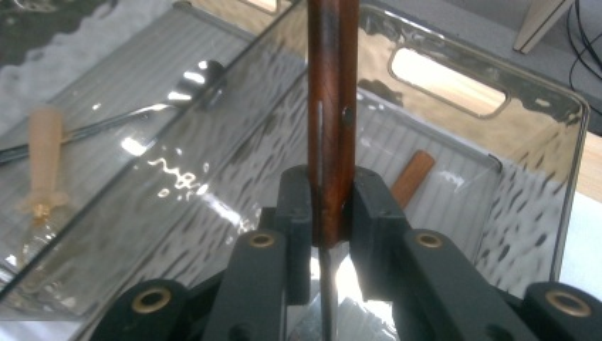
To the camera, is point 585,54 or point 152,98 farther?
point 585,54

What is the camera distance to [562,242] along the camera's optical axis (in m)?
0.141

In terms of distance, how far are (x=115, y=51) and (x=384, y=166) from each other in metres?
0.252

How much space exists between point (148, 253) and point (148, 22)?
0.219 metres

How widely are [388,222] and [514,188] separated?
7.32 inches

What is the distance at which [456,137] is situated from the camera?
0.824ft

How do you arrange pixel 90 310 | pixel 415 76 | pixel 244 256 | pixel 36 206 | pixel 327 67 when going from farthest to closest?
pixel 415 76 → pixel 36 206 → pixel 90 310 → pixel 327 67 → pixel 244 256

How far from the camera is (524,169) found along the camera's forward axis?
0.686ft

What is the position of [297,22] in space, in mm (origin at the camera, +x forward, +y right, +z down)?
(219, -2, -107)

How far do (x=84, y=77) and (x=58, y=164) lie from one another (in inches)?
3.35

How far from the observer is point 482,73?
20.2 cm

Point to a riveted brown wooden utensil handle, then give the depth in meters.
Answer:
[330,127], 0.087 meters

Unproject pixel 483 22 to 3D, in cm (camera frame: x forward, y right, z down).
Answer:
(142.7, 85.7, -69.9)

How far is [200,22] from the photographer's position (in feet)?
0.972

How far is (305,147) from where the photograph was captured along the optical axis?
241 millimetres

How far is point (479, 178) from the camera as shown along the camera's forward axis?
240 mm

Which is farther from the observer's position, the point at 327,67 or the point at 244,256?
the point at 327,67

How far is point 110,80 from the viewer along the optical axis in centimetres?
25.6
